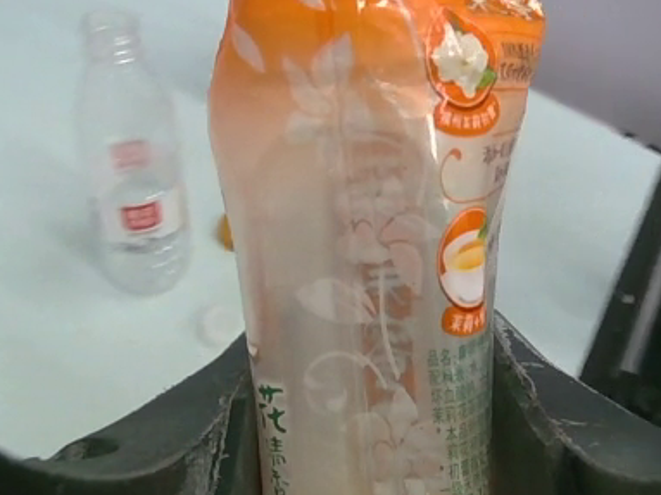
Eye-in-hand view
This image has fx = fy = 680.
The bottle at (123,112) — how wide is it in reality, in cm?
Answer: Approx. 6.0 centimetres
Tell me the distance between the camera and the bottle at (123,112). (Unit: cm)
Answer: Approx. 40.6 centimetres
